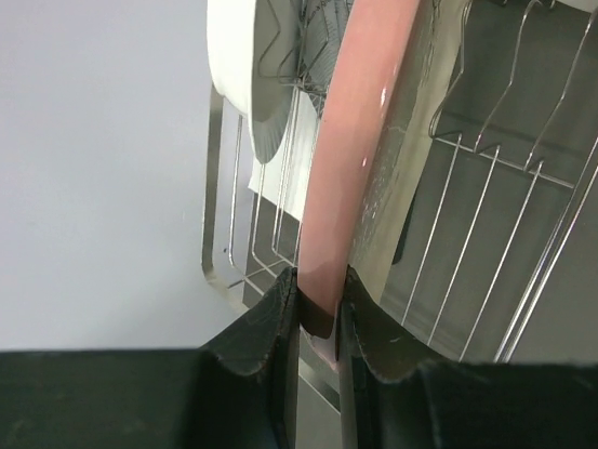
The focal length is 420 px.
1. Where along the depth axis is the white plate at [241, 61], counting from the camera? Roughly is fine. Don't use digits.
Twenty-six centimetres.
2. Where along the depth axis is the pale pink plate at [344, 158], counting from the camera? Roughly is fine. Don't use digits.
Nine centimetres.
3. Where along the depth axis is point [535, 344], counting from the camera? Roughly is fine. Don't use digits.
Thirty-two centimetres.
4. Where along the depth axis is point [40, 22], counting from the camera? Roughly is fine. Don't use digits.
Thirty-four centimetres.
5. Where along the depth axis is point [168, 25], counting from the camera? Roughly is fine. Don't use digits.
Forty-one centimetres.
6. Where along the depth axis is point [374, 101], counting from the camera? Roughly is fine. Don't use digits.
Nine centimetres.
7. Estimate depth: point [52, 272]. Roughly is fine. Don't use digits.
Forty-four centimetres.
